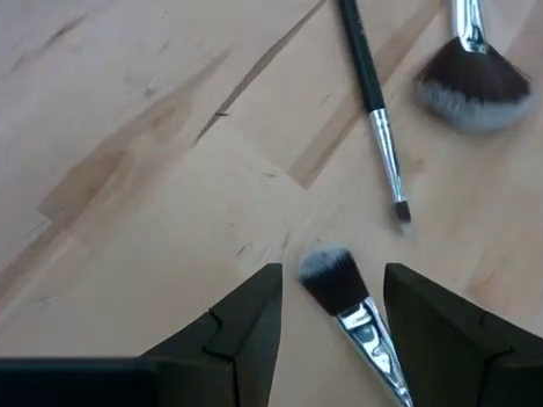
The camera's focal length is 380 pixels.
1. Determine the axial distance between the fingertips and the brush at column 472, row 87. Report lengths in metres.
0.08 m
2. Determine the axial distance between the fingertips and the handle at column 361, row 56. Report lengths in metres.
0.08 m
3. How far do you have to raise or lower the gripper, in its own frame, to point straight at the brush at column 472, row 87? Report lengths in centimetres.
5 cm up
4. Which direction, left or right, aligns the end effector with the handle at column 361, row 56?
right
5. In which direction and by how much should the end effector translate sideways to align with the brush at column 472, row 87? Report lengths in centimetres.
7 cm right
